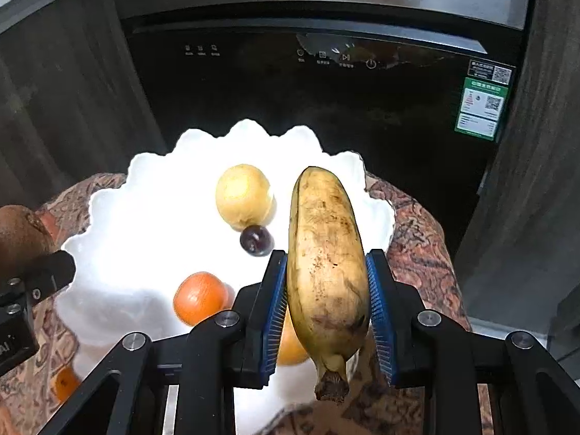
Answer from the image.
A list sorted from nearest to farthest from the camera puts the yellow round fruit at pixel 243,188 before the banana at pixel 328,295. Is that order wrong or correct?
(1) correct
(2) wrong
2
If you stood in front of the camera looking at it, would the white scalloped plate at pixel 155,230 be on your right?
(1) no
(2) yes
2
